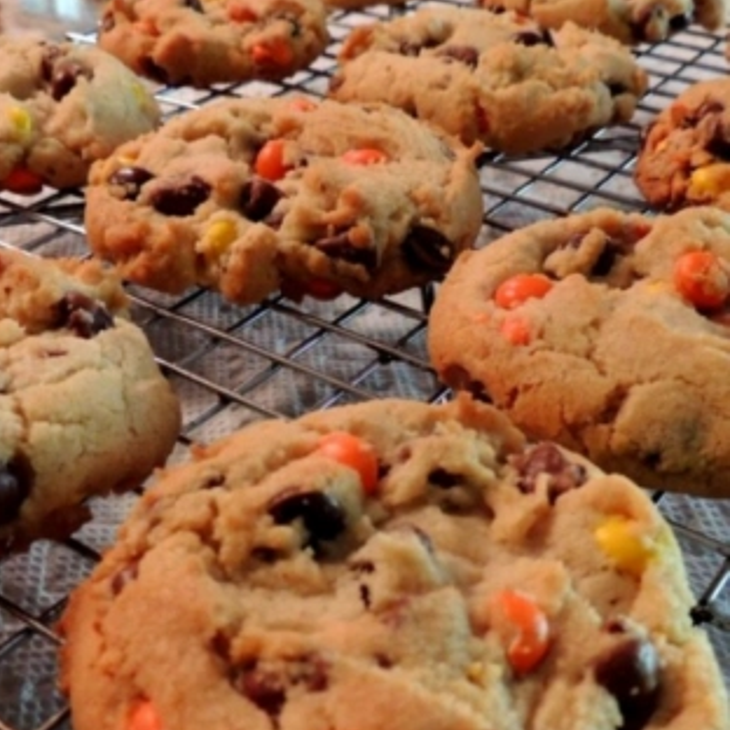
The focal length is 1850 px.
[INFO] estimated depth of the point at (384, 209): 34.3 cm
[INFO] camera-to-point at (394, 183) distance: 34.9 cm
[INFO] Euclidean the point at (146, 398)–the large cookie in foreground located at (286, 200): 6.4 cm
[INFO] closer to viewer the point at (473, 719) vs the point at (146, 398): the point at (473, 719)
